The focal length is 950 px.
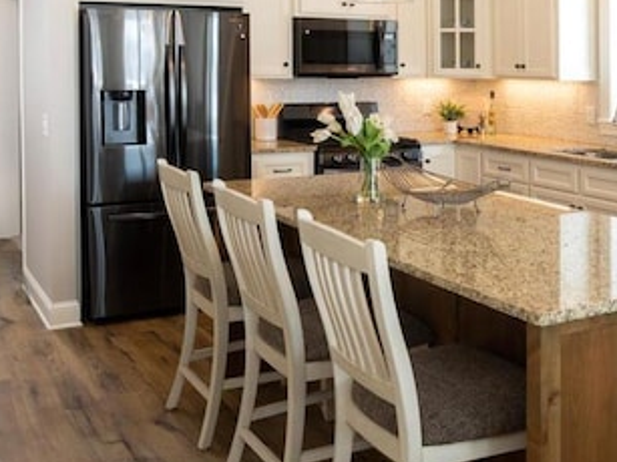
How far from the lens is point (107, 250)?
522 centimetres

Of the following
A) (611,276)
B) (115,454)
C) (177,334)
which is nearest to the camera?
(611,276)

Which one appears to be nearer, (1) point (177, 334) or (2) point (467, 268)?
(2) point (467, 268)

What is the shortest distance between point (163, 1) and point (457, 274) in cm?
348

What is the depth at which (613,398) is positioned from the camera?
2.19 m

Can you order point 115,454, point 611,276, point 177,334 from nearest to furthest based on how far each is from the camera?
point 611,276 → point 115,454 → point 177,334

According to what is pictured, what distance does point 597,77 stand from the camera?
229 inches

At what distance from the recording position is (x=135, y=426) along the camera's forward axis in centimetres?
379

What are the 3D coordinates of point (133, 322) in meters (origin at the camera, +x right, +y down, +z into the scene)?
(-0.94, 0.49, 5.31)

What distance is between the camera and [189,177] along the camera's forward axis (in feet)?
11.3

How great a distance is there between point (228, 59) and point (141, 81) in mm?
511

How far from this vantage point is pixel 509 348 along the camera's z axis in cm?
280

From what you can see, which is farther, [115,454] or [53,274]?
[53,274]

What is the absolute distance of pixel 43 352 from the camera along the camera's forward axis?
15.7 feet

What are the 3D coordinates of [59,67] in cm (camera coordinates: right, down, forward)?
(-129, -86, 504)

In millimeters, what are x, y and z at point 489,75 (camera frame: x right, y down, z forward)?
(1246, -1073, 6458)

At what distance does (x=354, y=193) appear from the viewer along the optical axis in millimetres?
3802

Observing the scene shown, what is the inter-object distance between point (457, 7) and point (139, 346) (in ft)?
10.6

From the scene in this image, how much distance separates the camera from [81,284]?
5.26 metres

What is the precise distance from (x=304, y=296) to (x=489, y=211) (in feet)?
2.69

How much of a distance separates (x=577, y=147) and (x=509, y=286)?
3.92m

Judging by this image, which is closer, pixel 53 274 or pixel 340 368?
pixel 340 368

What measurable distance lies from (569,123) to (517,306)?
4380 mm
